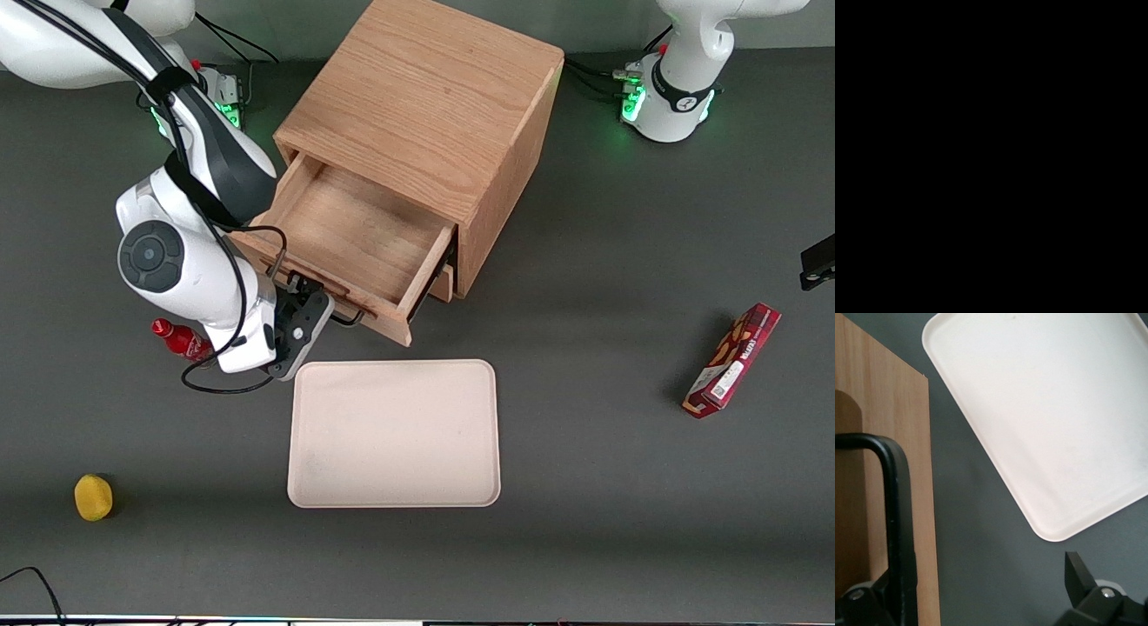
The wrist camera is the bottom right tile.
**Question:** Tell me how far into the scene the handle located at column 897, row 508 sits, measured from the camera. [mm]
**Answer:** Approximately 117 mm.

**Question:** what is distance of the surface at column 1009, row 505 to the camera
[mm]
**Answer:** Somewhere near 376 mm.

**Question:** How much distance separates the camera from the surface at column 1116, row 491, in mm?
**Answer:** 339 mm from the camera.

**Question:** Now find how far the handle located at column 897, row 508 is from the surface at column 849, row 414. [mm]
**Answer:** Somewhere around 67 mm.

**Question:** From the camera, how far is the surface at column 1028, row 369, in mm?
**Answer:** 360 mm from the camera.

